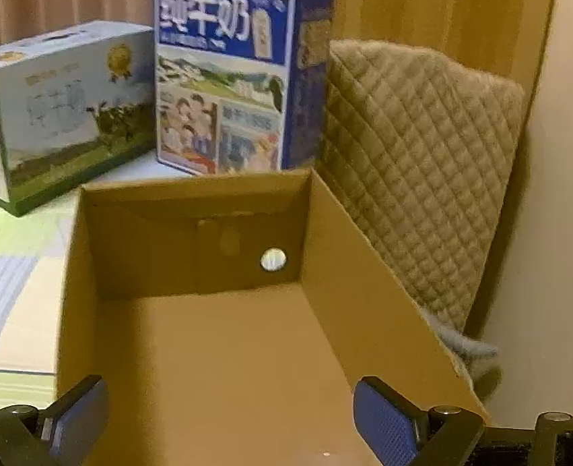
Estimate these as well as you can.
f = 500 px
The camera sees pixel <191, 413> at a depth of 0.378 m.
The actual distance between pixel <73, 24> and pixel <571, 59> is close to 1.324 m.
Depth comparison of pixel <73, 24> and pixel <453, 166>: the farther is pixel <73, 24>.
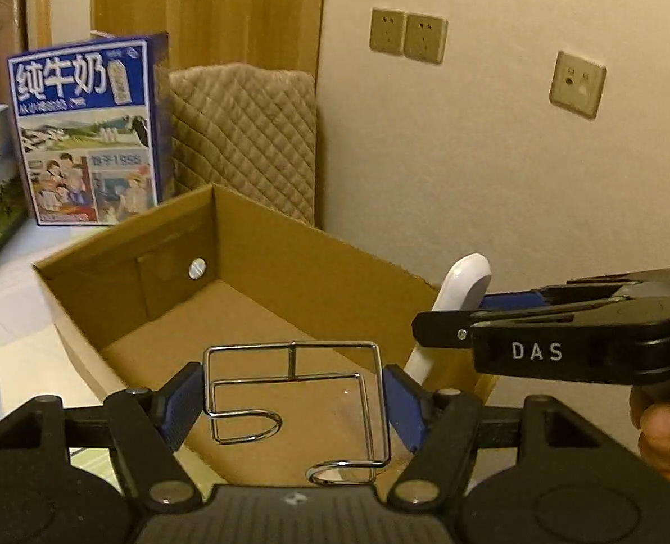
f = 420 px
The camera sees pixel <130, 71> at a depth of 0.443 m.
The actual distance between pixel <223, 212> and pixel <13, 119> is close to 0.372 m.
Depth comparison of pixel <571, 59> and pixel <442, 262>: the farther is pixel <442, 262>.
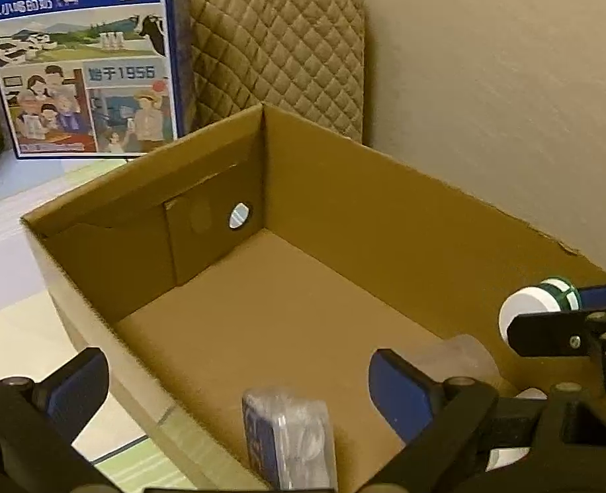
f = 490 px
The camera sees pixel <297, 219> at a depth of 0.432 m.
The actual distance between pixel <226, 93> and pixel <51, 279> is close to 0.465 m.
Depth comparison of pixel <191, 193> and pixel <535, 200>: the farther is pixel <535, 200>.
